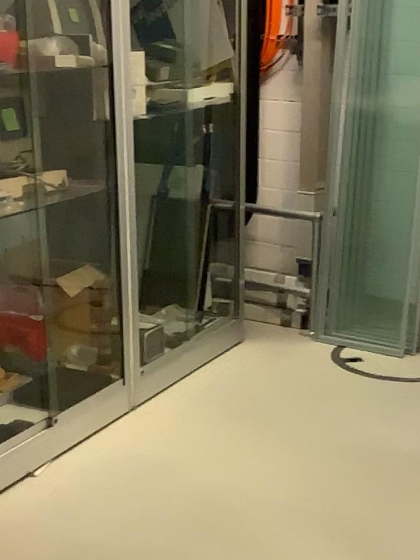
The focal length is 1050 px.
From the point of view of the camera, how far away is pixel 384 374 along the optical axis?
446 centimetres

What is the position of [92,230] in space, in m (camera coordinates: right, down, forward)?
(-0.44, -0.18, 4.03)

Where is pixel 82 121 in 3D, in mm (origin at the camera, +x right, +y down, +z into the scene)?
(-480, -594, 4055)

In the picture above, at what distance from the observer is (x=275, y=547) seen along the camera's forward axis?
3061 millimetres

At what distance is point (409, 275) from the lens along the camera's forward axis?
188 inches

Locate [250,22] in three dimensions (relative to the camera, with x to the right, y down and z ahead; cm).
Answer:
(18, -112, 472)

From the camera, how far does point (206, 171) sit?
4.68 meters

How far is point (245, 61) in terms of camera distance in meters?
4.69

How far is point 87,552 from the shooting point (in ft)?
9.99

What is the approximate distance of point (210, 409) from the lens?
4.11m

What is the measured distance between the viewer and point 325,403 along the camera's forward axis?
4153mm

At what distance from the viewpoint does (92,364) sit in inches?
161
